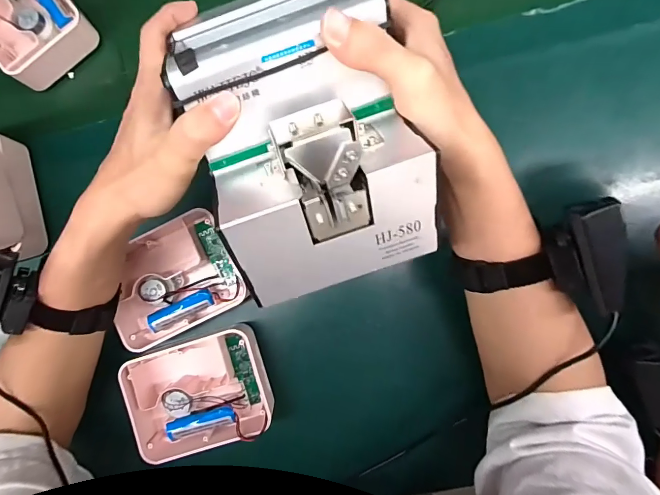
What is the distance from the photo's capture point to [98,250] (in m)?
0.245

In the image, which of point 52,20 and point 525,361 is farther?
point 52,20

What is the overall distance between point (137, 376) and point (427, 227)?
0.295 m

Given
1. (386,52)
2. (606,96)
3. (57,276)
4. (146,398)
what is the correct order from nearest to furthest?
(386,52), (57,276), (146,398), (606,96)

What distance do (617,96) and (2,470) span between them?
1.994ft

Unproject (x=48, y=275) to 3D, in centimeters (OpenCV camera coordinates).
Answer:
(-20.0, 2.0, 24.8)

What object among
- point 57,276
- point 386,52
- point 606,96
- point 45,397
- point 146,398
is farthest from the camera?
point 606,96

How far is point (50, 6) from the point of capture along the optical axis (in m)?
0.374

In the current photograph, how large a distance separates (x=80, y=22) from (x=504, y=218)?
17.39 inches

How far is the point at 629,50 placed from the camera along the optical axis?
15.02 inches

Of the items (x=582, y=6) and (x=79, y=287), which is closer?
(x=79, y=287)

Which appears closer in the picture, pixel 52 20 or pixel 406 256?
pixel 406 256

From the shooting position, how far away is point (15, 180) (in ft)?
1.108

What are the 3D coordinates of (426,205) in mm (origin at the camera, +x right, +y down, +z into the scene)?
(56, -25, 230)

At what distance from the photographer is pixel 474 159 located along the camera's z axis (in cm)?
24.7

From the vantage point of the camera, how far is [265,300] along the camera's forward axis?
257 millimetres

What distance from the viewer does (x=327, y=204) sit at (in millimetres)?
208

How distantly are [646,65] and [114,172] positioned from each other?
1.547 ft

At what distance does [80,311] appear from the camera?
0.880 ft

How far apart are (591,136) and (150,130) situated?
0.397 meters

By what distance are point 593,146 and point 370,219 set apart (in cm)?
29.3

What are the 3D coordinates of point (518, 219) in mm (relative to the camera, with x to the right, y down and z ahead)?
(123, -19, 265)

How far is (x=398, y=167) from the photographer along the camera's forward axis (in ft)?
0.680
